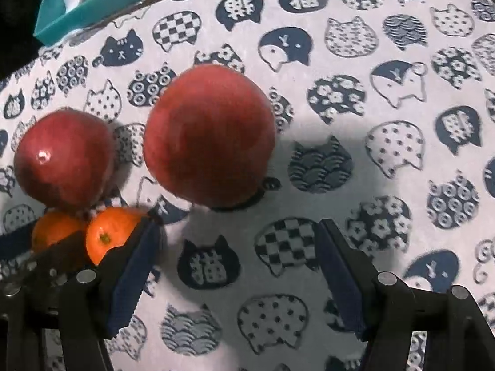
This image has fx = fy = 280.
Operator: If I'm facing the camera, should I look to my left or right of the apple to find the oranges?
Robot: right
Operator: If the oranges were slid sideways to the farther side edge of the photo, which edge would it reach, right or left?
Robot: right
Operator: With y measured downward from the top of the image, whose center has the higher y number, the apple or the oranges?
Robot: the oranges
